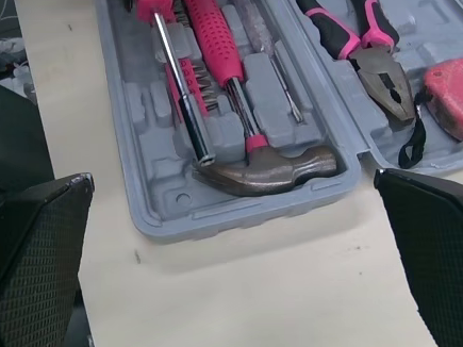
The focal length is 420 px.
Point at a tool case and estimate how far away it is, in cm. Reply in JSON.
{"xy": [446, 20], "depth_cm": 27.9}
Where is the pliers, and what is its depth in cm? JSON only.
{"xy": [382, 77], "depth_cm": 25.2}
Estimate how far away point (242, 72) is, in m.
0.260
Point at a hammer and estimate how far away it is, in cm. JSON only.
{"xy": [269, 172], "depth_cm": 21.9}
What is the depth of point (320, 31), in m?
0.275
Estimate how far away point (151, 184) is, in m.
0.228
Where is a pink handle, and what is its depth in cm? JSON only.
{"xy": [212, 32], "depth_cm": 27.1}
